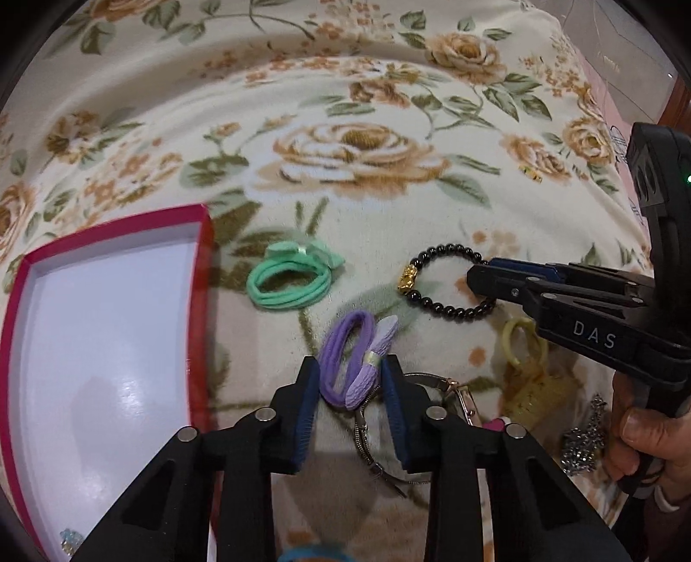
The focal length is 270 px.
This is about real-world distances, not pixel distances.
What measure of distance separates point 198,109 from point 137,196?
141 mm

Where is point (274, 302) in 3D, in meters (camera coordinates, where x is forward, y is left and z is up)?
(0.136, 0.040, -0.004)

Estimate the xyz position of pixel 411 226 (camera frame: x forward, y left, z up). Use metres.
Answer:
(0.171, -0.041, 0.046)

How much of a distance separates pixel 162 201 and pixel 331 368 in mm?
186

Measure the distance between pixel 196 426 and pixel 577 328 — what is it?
158mm

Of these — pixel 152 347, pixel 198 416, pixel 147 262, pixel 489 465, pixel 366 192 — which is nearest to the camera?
pixel 489 465

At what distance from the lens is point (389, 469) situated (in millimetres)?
105

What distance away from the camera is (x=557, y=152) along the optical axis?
0.319 metres

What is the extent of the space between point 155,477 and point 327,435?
81 millimetres

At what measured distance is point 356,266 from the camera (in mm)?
155

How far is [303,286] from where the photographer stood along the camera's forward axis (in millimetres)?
144

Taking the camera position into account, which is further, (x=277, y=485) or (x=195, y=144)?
(x=195, y=144)

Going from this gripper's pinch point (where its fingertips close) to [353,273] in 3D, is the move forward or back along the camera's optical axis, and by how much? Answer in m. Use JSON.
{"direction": "forward", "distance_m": 0.023}

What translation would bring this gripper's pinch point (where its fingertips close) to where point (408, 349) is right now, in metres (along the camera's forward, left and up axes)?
(0.005, -0.031, 0.006)

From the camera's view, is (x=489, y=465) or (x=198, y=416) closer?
(x=489, y=465)

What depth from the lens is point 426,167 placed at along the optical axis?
201 millimetres

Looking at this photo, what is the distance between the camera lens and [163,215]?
0.130 m

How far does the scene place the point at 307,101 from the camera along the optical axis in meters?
0.241

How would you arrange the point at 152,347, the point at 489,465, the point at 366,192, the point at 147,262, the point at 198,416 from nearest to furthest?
the point at 489,465 → the point at 198,416 → the point at 152,347 → the point at 147,262 → the point at 366,192

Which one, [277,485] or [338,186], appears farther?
[338,186]

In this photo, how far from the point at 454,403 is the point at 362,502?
65mm

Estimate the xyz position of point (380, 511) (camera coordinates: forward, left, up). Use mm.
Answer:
(93, -14, -100)

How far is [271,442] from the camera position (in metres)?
0.070

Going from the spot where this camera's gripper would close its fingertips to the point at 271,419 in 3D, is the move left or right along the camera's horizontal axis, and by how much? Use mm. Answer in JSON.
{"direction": "left", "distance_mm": 24}

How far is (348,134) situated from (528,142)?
299 mm

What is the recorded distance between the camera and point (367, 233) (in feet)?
0.543

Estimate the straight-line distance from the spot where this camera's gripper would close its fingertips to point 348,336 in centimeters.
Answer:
1.5
